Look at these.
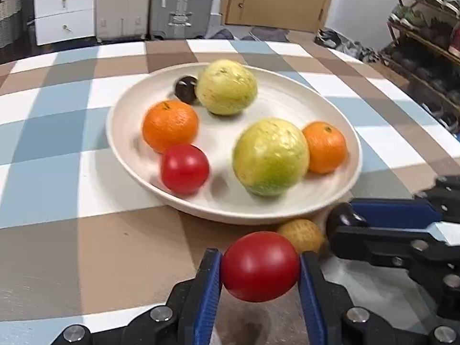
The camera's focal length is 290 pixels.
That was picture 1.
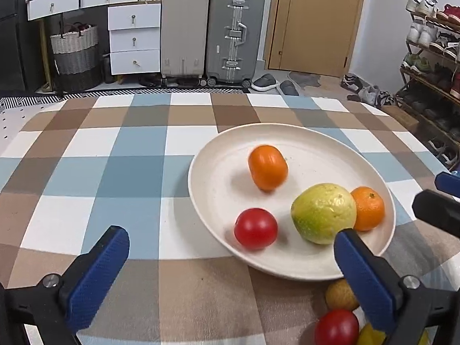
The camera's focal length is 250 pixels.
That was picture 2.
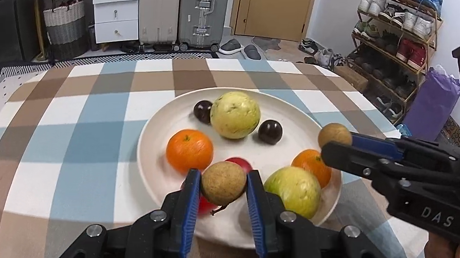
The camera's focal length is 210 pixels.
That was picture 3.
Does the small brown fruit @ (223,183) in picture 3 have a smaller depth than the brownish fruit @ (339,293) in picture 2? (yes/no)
Yes.

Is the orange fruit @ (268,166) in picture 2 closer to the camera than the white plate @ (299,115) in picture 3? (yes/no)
Yes.

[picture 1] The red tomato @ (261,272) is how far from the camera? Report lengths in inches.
4.2

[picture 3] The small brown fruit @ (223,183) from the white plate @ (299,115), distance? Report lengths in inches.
7.0

